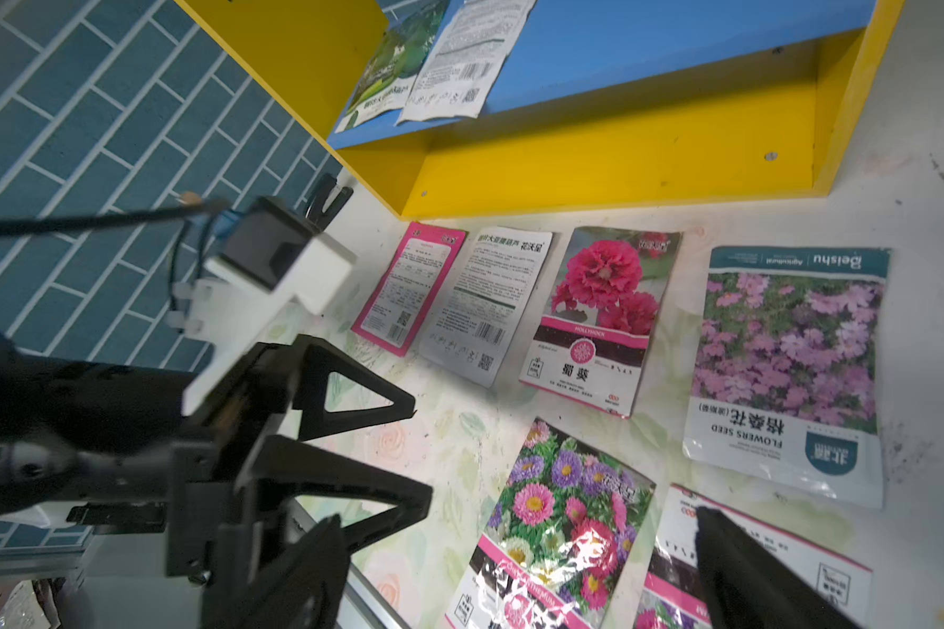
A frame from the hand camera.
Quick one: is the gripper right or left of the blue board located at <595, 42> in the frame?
left
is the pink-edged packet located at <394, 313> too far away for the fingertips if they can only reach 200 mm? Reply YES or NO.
YES
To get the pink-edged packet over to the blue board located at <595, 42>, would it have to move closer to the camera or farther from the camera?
closer
